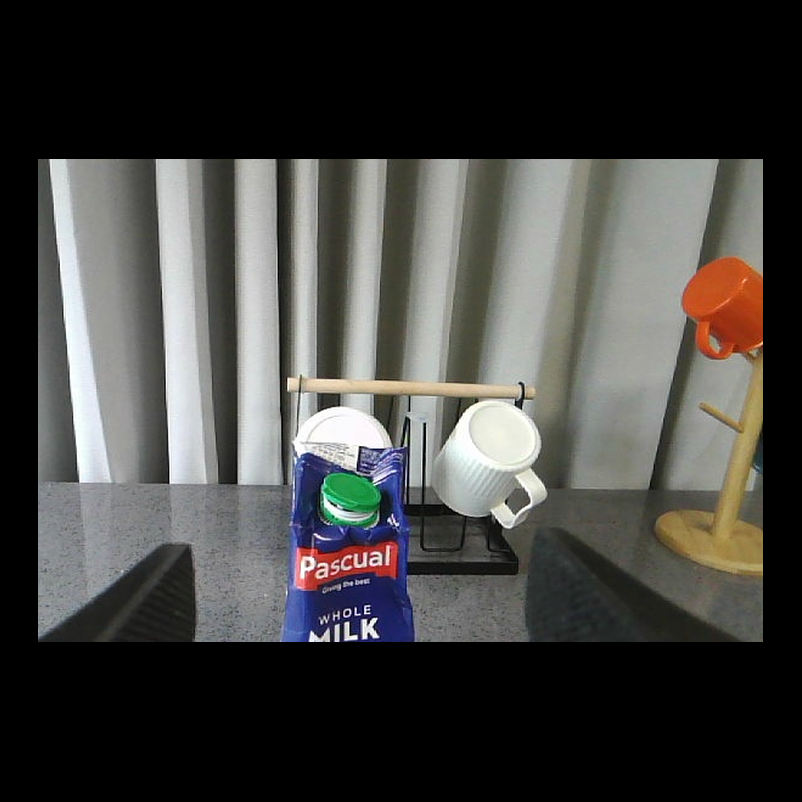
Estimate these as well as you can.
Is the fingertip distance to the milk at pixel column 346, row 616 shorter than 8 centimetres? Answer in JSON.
{"value": false}

